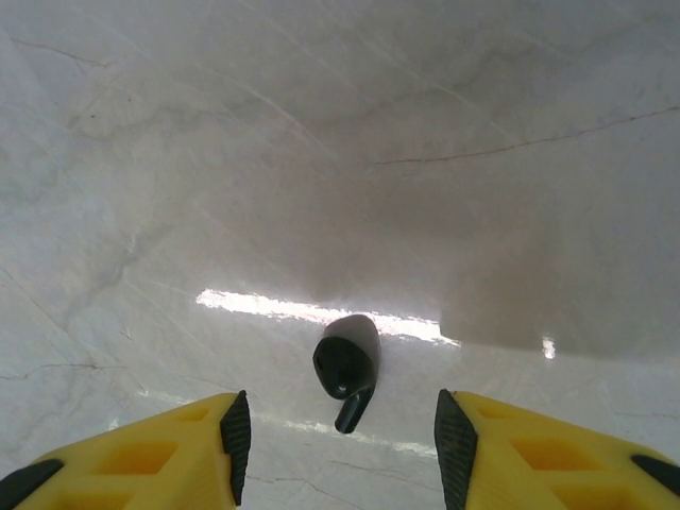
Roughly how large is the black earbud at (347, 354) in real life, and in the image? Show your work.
True span ≈ 2.6 cm
Edges: (336, 320), (365, 407)
Span in pixels = √((365 - 336)² + (407 - 320)²) = 92 px
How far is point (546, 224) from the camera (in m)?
0.089
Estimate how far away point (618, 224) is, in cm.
8.6
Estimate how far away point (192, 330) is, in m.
0.128
